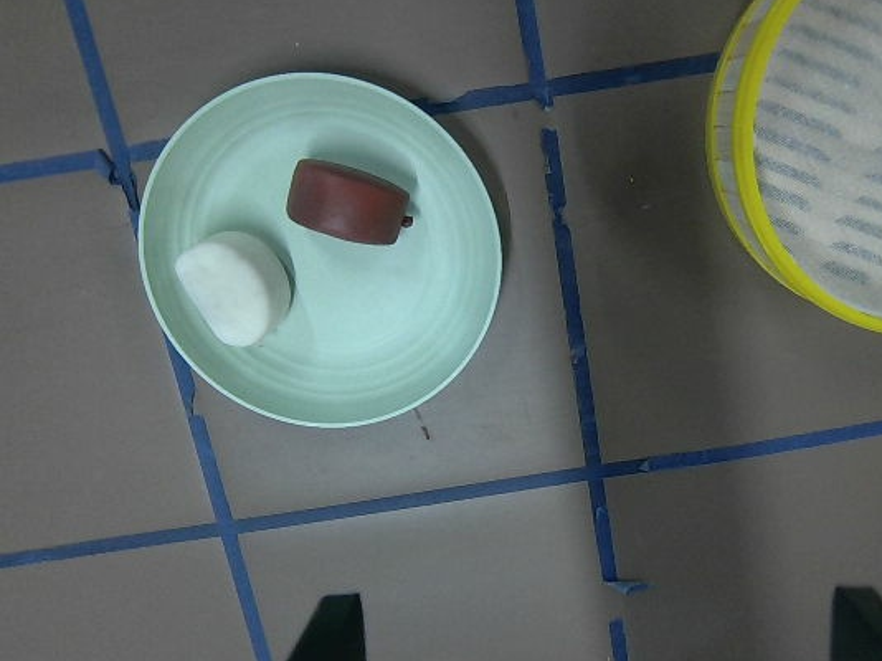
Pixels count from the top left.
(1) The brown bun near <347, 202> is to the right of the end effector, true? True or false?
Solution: False
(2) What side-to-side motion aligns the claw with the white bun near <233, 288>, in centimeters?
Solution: It's 18 cm to the left.
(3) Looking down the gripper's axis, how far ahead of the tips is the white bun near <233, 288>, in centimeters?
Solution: The white bun near <233, 288>: 26 cm.
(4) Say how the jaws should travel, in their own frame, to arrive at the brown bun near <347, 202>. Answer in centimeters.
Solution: Go 11 cm to the left, 10 cm up and 25 cm forward.
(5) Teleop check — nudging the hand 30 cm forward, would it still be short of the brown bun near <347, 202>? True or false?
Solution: False
